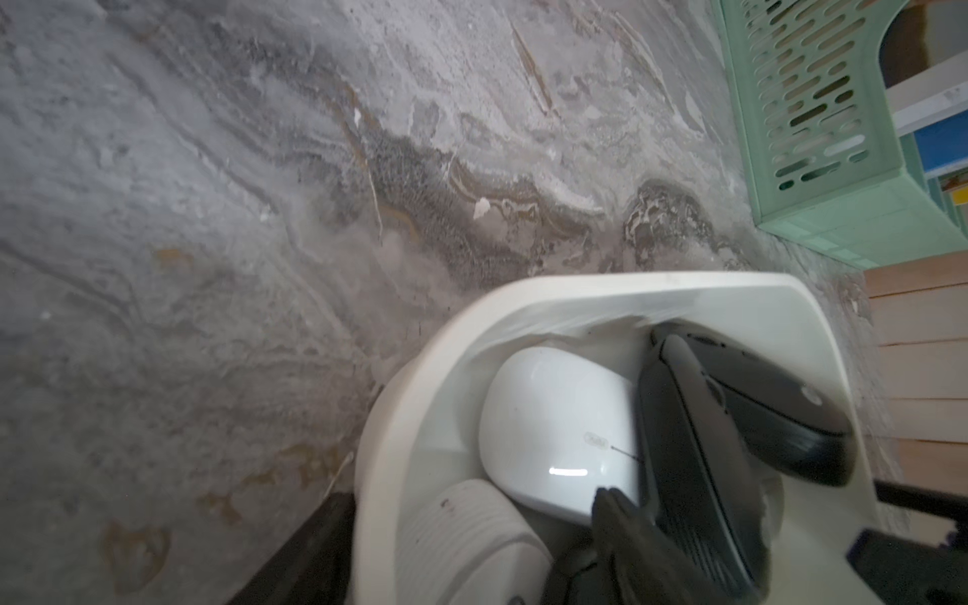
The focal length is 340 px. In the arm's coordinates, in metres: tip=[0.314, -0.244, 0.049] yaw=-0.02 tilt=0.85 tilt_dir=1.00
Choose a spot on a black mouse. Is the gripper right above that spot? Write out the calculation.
Black mouse: at (794, 427)
Spot straight below the gripper: (426, 475)
Error right in the picture ≈ 0.142 m
Error up in the picture ≈ 0.015 m
Picture right, in the arm's axes = (cos(yaw), sin(yaw)) = (cos(-0.02), sin(-0.02)) = (1.000, -0.020)
Picture up, in the arm's axes = (-sin(yaw), cos(yaw)) = (0.020, 1.000)
Move = error right × picture right + error up × picture up = 0.142 × (1.000, -0.020) + 0.015 × (0.020, 1.000) = (0.142, 0.012) m
Goal = tip + move = (0.314, -0.244) + (0.142, 0.012) = (0.456, -0.232) m
Length of the move = √(0.142² + 0.012²) = 0.143 m
Lined up (within 0.02 m)? 0.143 ≥ 0.02, so no
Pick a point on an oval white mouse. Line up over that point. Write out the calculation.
Oval white mouse: at (556, 437)
Spot straight below the gripper: (426, 475)
Error right in the picture ≈ 0.035 m
Error up in the picture ≈ 0.014 m
Picture right, in the arm's axes = (cos(yaw), sin(yaw)) = (cos(-0.02), sin(-0.02)) = (1.000, -0.020)
Picture up, in the arm's axes = (-sin(yaw), cos(yaw)) = (0.020, 1.000)
Move = error right × picture right + error up × picture up = 0.035 × (1.000, -0.020) + 0.014 × (0.020, 1.000) = (0.035, 0.013) m
Goal = tip + move = (0.314, -0.244) + (0.035, 0.013) = (0.349, -0.231) m
Length of the move = √(0.035² + 0.013²) = 0.037 m
Already lined up (within 0.02 m)? 0.037 ≥ 0.02, so no
